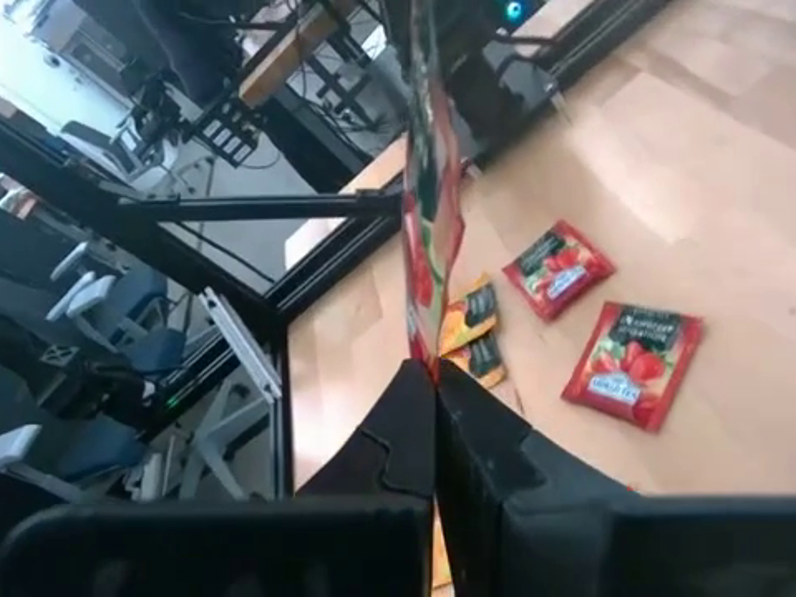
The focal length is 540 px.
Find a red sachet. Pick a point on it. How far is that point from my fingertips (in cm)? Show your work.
Where the fingertips would meet: pixel (439, 387), depth ≈ 10.9 cm
Red sachet: pixel (629, 372), depth ≈ 33.5 cm
Forward = object depth - fingertip depth = 33.5 - 10.9 = 22.6 cm
Right of the fingertips ≈ 14.1 cm
Down from the fingertips ≈ 2.9 cm
Total distance = √(forward² + right² + down²) = √(22.6² + 14.1² + 2.9²) = 26.8 cm
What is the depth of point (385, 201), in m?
0.603
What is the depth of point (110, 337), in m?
2.226
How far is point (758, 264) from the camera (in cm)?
32.1
